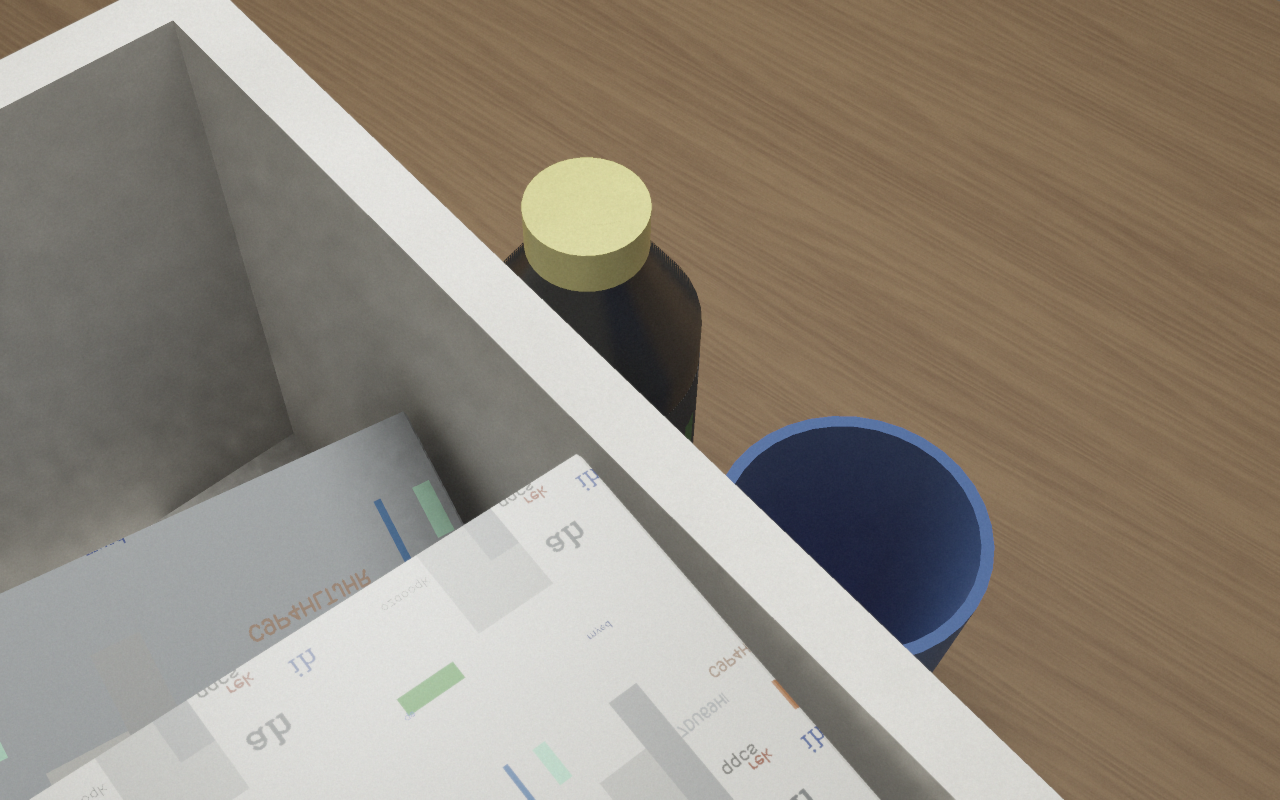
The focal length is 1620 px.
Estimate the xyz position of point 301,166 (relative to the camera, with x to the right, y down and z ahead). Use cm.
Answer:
(-7.2, -5.0, 34.7)

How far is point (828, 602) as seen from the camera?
0.923 feet

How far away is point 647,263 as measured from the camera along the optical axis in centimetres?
38.7

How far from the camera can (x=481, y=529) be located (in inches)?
11.08

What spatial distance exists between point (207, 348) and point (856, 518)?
0.18 m

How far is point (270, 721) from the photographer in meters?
0.26

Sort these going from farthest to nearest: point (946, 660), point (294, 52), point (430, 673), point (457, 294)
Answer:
point (294, 52)
point (946, 660)
point (457, 294)
point (430, 673)

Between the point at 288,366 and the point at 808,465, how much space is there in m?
0.15

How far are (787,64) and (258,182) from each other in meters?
0.27

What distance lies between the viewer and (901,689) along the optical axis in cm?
27.2

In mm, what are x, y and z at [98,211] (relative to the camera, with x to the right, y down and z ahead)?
(-128, -45, 383)

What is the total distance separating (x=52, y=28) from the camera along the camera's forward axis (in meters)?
0.60

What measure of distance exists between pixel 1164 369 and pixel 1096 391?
0.03m

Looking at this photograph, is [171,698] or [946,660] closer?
[171,698]

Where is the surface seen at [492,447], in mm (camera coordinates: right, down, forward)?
(-32, 10, 350)

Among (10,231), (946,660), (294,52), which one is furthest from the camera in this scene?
(294,52)

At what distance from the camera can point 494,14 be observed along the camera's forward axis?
61.0 centimetres

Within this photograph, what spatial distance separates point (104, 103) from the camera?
36.3cm

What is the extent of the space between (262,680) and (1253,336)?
0.38m

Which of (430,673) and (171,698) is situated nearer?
(430,673)

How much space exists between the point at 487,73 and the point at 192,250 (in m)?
0.20

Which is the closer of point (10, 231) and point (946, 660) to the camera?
point (10, 231)

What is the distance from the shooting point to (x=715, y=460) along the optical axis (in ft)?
1.64
